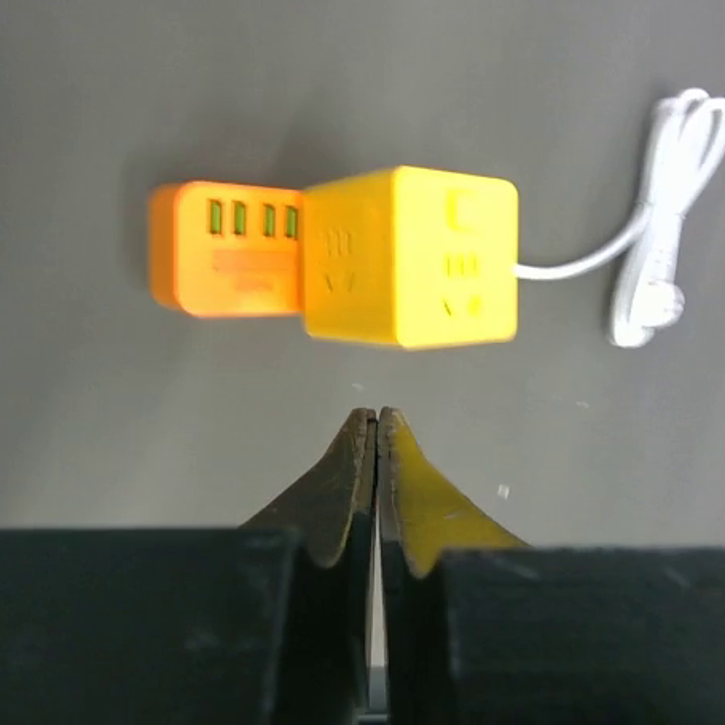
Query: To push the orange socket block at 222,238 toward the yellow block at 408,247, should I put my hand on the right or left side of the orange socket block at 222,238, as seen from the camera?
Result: Left
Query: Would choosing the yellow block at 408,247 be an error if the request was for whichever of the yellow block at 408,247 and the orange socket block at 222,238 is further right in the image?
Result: No
